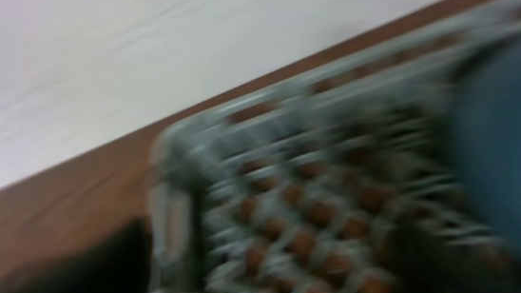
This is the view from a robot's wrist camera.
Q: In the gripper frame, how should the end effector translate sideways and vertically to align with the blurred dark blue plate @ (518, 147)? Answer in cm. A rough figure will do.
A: right by 16 cm, down by 2 cm
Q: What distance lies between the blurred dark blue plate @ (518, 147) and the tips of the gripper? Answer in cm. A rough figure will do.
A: around 19 cm
